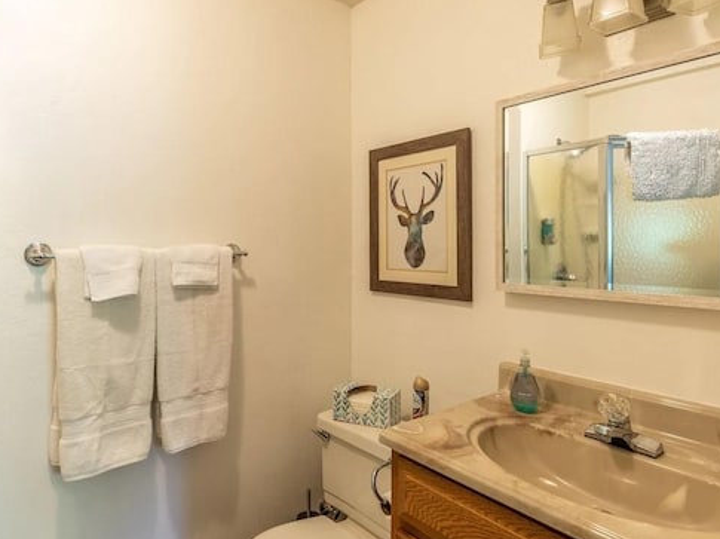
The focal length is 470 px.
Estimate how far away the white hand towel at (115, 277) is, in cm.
124.2
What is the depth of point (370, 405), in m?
1.54
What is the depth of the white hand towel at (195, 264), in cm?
139.7
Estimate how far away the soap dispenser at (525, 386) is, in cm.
120.2
